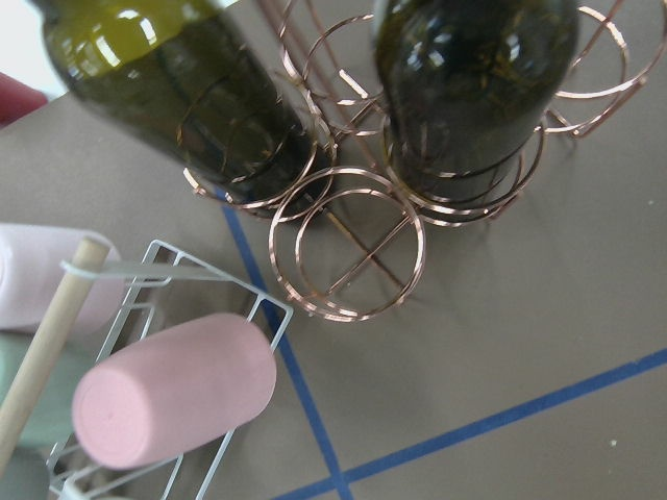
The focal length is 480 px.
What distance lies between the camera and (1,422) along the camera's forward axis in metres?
0.229

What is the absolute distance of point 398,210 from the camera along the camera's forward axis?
1.245 ft

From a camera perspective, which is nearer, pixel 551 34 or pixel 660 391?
pixel 551 34

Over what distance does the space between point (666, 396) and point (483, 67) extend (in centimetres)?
30.9

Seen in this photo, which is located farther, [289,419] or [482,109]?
[289,419]

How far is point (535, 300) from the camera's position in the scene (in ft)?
1.172

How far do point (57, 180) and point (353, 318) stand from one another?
29.4 centimetres

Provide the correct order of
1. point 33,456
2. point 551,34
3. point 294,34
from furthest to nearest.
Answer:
1. point 294,34
2. point 33,456
3. point 551,34

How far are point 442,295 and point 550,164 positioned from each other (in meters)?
0.127

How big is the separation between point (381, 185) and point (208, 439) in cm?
22.0

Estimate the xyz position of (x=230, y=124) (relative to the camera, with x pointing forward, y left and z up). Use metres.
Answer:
(0.226, 0.048, 0.060)

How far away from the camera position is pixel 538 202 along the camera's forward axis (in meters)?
0.363

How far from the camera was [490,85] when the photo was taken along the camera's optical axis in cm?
15.4

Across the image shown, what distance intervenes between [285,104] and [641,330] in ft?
0.957

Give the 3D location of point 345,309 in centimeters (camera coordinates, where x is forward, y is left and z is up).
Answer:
(38.1, -0.9, -4.5)

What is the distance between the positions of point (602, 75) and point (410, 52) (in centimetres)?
28.2

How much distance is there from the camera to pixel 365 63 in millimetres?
393

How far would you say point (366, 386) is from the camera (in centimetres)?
37.4

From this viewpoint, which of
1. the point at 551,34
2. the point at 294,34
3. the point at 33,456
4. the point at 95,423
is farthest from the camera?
the point at 294,34

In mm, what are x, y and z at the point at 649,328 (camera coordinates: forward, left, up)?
(343, -224, -54)

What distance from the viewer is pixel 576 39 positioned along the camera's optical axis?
15.5 centimetres

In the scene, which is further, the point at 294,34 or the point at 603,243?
the point at 294,34

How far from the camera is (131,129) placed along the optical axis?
0.680ft
